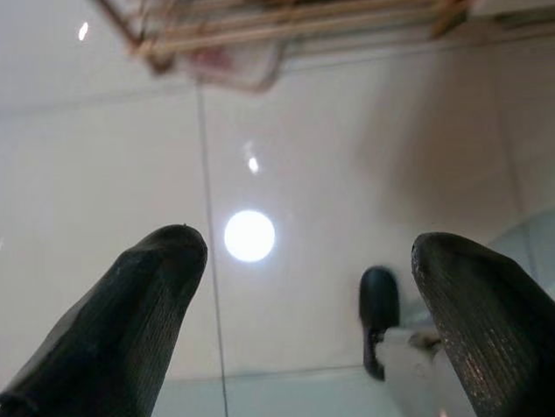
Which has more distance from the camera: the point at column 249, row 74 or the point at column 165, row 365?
point at column 249, row 74
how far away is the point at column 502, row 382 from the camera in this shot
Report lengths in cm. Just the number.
6.3
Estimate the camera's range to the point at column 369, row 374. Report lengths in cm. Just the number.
58.8
